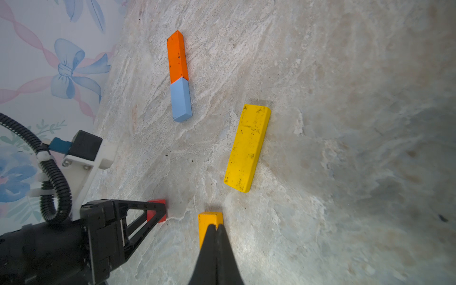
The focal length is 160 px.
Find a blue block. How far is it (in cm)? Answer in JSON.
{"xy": [181, 106], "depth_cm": 24.4}
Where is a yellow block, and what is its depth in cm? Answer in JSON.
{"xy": [255, 115], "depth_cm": 17.7}
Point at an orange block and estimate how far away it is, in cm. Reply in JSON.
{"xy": [174, 43], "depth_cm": 27.4}
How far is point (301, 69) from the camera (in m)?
0.17
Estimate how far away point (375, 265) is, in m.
0.12
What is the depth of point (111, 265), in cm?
15.7
